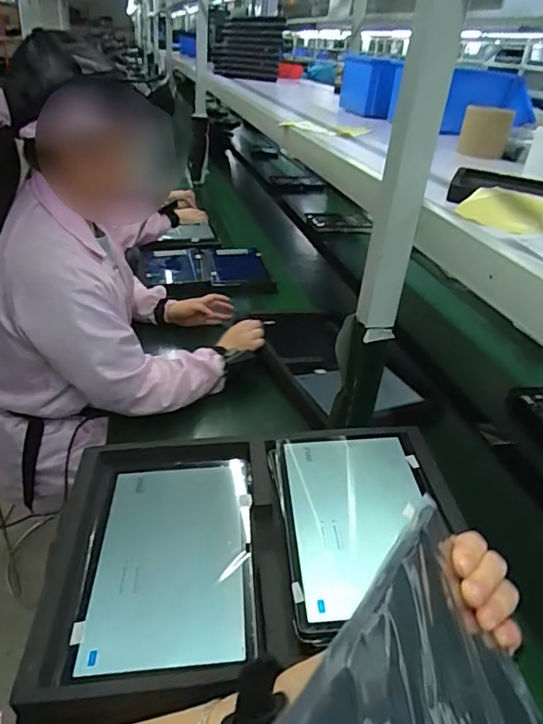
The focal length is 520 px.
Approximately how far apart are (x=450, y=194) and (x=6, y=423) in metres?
0.960

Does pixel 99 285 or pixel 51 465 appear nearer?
pixel 99 285

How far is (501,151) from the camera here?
108.0 centimetres

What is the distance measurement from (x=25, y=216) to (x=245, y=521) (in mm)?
666

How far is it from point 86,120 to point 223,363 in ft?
1.627

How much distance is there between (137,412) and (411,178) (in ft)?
1.985

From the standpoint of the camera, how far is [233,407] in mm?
1096

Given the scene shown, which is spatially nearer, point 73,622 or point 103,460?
point 73,622

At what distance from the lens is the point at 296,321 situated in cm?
133.4

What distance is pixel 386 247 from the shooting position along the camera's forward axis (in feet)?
2.180

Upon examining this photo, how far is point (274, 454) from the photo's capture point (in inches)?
25.99

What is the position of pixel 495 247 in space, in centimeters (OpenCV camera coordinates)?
(21.8, -11.2, 50.2)

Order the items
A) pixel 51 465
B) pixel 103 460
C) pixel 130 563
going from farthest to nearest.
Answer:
pixel 51 465 → pixel 103 460 → pixel 130 563

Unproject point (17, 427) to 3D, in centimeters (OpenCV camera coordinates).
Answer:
(-52.9, 13.7, 108.9)

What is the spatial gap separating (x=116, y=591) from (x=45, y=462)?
0.644 meters

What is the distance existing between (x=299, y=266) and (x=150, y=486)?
57.31 inches

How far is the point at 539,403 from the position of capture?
1135mm

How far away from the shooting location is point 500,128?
105.2 cm

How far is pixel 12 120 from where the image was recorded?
923 mm

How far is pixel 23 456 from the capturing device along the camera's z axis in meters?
1.094

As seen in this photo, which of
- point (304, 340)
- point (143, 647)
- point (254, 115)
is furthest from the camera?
point (254, 115)

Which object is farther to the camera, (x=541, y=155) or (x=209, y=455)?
(x=541, y=155)

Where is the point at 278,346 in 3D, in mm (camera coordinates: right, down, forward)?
(18, -40, 1318)
